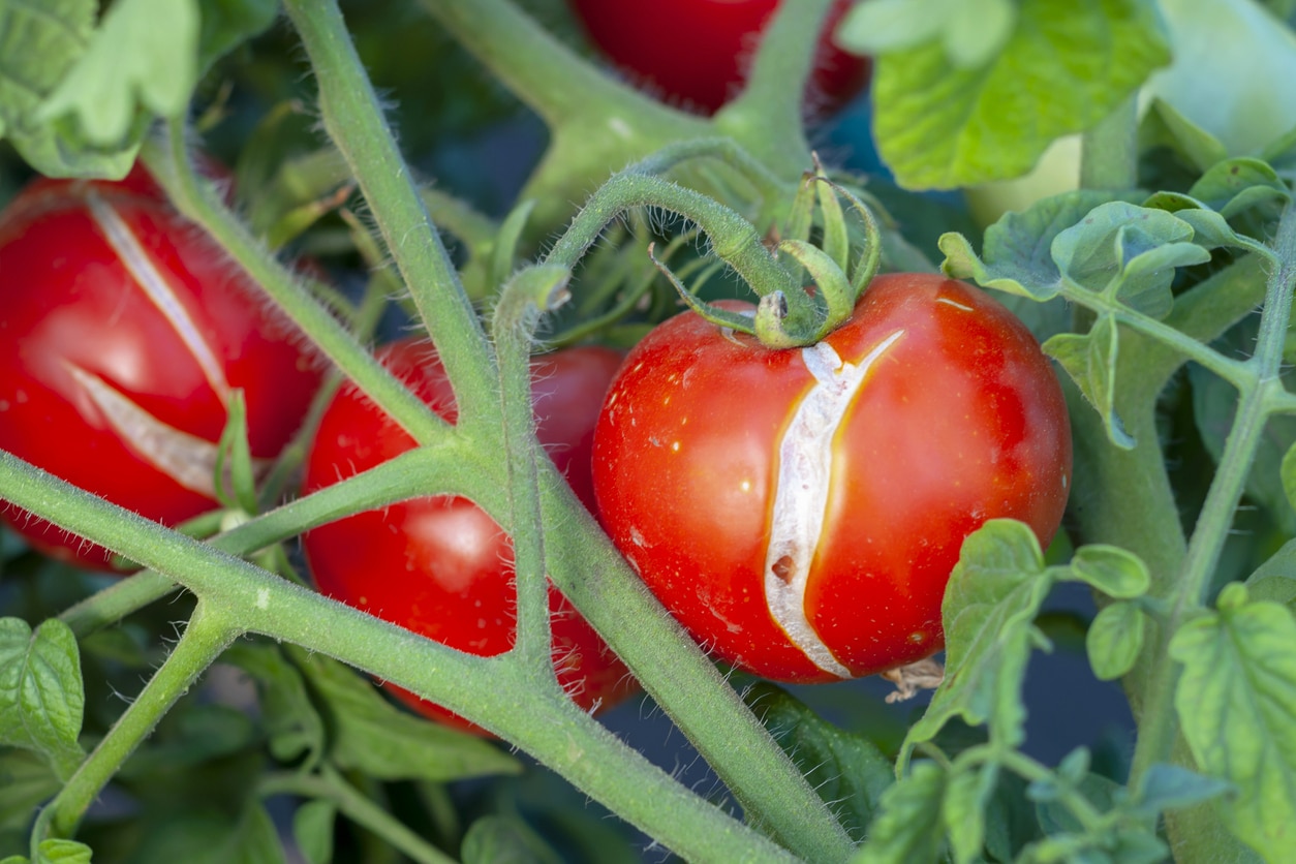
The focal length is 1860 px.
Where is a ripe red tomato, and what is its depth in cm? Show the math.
Location: (827, 473)
Endpoints: (617, 543), (1060, 395)
Apparent size = √((1060 − 617)² + (543 − 395)²) = 467 px
Real size ≈ 6.7 cm
Depth = focal length × real size ÷ apparent size = 1860 × 6.7 ÷ 467 = 26.7 cm
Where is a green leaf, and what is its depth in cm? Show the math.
Location: (988, 634)
Endpoints: (902, 763), (1016, 522)
Apparent size = √((1016 − 902)² + (763 − 522)²) = 267 px
Real size ≈ 3.5 cm
Depth = focal length × real size ÷ apparent size = 1860 × 3.5 ÷ 267 = 24.4 cm
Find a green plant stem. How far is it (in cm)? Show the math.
Location: (522, 454)
Endpoints: (522, 271), (546, 683)
Apparent size = √((546 − 522)² + (683 − 271)²) = 413 px
Real size ≈ 5.8 cm
Depth = focal length × real size ÷ apparent size = 1860 × 5.8 ÷ 413 = 26.1 cm
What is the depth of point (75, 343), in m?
0.347
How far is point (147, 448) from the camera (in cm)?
35.0
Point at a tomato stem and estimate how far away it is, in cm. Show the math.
Location: (137, 720)
Endpoints: (34, 858), (223, 614)
Apparent size = √((223 − 34)² + (858 − 614)²) = 309 px
Real size ≈ 4.6 cm
Depth = focal length × real size ÷ apparent size = 1860 × 4.6 ÷ 309 = 27.7 cm
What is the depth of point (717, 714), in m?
0.278
